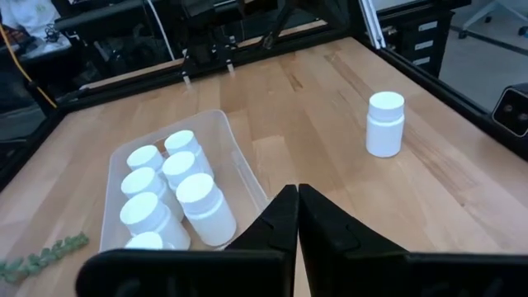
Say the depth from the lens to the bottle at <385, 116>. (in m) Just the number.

0.29

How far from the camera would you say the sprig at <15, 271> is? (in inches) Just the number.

11

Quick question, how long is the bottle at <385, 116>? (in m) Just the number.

0.08

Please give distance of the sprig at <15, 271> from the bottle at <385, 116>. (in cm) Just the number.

43

